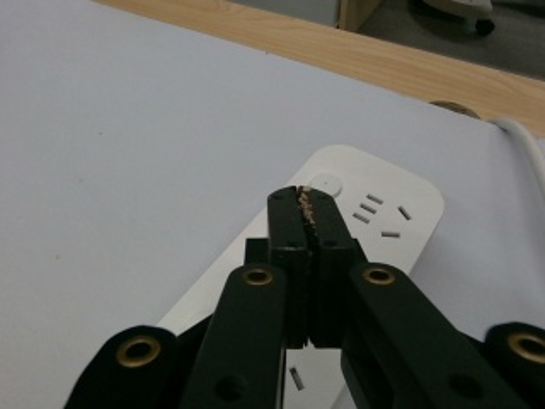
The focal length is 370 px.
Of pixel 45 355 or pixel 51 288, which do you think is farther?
pixel 51 288

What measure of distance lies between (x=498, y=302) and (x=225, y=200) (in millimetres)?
147

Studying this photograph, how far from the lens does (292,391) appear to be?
12.4cm

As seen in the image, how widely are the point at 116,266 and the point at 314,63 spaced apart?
0.250 metres

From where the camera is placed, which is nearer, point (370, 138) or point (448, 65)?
point (370, 138)

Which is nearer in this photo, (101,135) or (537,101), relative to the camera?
(101,135)

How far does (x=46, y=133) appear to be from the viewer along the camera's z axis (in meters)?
0.258

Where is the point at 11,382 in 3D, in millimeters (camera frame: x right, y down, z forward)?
(-112, 76, 156)

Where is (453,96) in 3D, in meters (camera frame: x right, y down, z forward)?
(0.148, -0.088, 0.302)

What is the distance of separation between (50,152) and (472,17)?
1.798 meters

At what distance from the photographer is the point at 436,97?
11.88 inches

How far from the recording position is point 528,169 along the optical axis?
22.2cm

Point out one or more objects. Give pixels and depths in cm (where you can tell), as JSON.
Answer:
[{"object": "round button", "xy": [326, 183]}, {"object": "strip", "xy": [394, 212], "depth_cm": 16.7}]

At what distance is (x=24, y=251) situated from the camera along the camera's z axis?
7.79 inches

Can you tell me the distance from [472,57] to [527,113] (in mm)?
1393

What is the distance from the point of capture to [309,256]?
0.079 meters

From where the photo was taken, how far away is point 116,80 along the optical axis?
0.972 ft

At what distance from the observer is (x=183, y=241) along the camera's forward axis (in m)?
0.198
